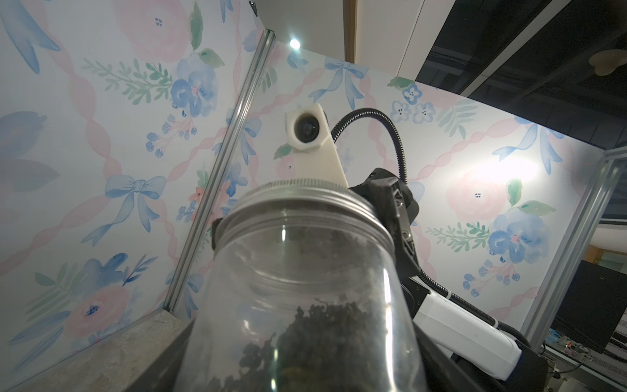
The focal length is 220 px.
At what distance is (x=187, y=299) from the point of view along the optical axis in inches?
30.59

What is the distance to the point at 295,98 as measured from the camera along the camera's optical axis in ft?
2.357

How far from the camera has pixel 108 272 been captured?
52.7cm

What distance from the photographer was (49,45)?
31.6 cm

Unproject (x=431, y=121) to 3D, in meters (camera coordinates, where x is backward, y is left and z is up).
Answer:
(-0.635, -0.357, 0.214)

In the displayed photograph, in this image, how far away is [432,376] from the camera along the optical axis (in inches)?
2.63

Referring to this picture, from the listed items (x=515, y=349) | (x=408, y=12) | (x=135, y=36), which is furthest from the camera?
(x=408, y=12)

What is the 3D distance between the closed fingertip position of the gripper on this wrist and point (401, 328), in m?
0.040

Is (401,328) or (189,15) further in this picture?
(189,15)

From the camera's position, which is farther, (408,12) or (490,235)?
(408,12)

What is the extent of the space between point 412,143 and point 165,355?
0.704 meters

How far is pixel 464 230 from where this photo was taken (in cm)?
62.5

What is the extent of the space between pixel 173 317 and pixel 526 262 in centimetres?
106.8

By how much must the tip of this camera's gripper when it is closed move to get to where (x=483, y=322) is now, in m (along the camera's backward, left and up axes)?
(-0.165, -0.208, -0.086)

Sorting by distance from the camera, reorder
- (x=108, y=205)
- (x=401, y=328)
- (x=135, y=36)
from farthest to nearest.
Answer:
1. (x=108, y=205)
2. (x=135, y=36)
3. (x=401, y=328)

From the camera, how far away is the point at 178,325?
69.1 centimetres

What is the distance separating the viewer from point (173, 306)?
0.765 m

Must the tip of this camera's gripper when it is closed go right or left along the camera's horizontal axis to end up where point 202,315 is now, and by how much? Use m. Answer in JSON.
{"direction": "left", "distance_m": 0.036}

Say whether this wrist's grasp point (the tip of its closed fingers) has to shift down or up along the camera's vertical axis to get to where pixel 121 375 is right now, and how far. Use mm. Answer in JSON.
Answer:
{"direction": "down", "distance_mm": 323}

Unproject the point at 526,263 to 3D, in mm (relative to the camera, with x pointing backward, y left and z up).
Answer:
(-609, -609, -164)

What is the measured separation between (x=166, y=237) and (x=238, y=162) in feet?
0.997

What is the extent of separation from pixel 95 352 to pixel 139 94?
1.858 ft

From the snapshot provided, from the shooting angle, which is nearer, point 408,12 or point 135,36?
point 135,36

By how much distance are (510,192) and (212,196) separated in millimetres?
900

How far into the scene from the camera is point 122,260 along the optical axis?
55.1 cm

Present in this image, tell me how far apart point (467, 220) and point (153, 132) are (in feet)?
2.767

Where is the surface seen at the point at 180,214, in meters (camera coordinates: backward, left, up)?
(-0.673, 0.394, -0.043)
